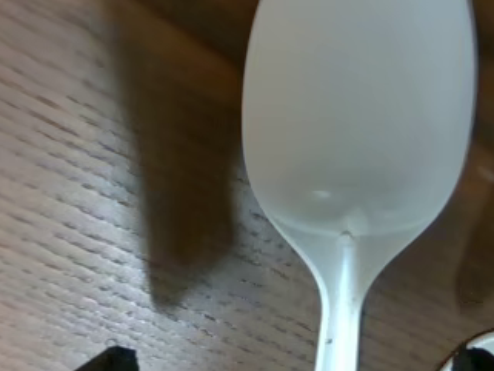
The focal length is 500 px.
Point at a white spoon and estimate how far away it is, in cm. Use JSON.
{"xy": [359, 63], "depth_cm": 8.3}
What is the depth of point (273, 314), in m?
0.109
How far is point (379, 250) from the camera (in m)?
0.099
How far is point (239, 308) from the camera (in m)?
0.109
